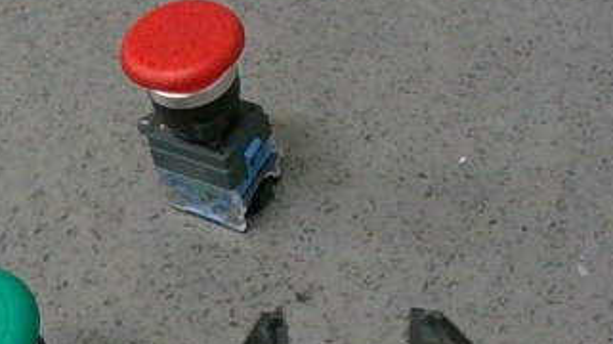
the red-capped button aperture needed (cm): 3.6
